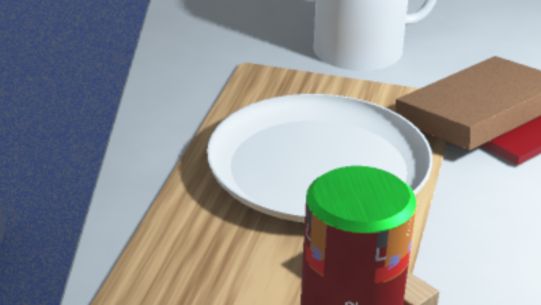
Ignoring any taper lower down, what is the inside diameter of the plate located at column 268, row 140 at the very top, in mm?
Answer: 178 millimeters
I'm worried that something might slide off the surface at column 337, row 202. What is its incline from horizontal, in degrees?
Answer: 0°
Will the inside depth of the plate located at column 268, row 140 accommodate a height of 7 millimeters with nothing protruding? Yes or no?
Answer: yes
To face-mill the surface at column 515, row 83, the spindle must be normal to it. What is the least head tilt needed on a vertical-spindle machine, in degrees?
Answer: 8°
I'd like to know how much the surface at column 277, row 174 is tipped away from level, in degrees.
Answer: 0°
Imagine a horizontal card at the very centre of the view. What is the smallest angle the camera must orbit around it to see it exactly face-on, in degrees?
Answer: 57°
